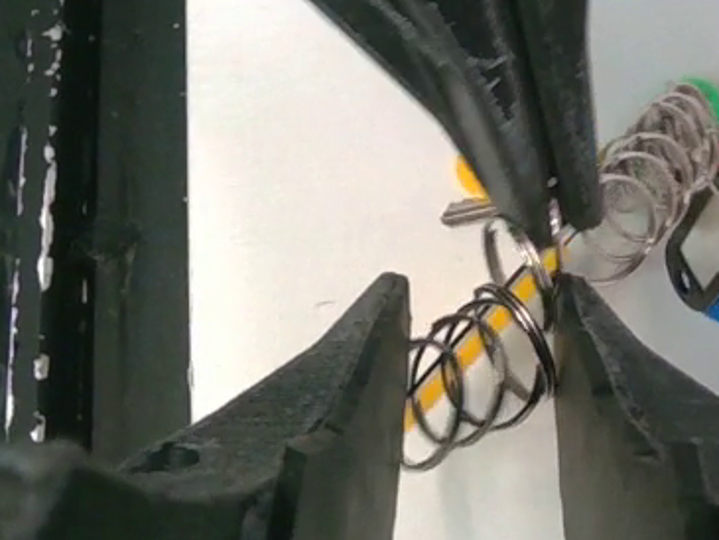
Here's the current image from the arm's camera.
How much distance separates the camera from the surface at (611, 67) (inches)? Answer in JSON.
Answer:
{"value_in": 10.9}
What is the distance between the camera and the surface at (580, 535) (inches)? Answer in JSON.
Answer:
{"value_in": 4.6}
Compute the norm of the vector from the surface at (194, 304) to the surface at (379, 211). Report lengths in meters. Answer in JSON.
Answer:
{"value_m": 0.062}
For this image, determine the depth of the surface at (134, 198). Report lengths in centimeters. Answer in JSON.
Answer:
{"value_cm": 28.3}
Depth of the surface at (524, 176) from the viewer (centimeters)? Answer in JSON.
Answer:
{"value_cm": 13.2}
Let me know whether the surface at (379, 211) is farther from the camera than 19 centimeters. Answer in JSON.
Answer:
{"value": true}
